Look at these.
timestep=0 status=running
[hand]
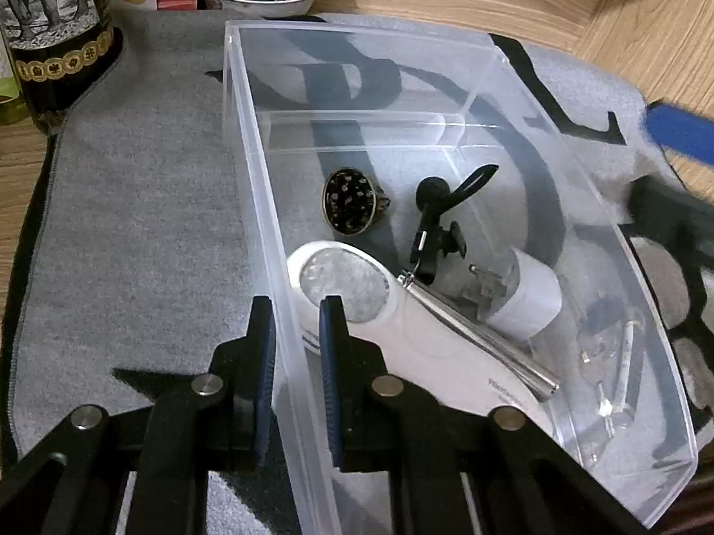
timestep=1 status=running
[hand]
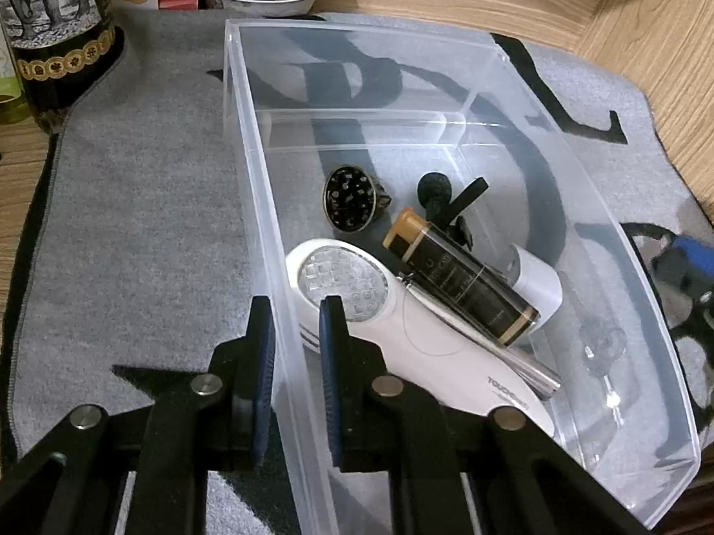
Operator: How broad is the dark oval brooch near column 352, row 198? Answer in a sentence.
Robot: That'd be about 3.1 centimeters.
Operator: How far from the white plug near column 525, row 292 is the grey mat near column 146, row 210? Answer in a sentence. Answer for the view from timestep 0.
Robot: I'd say 18.9 centimeters.
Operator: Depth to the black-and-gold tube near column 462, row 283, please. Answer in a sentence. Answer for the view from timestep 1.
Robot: It's about 15.9 centimeters away.
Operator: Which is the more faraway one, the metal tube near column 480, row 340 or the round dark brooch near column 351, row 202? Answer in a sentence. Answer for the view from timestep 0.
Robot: The round dark brooch, it's more distant.
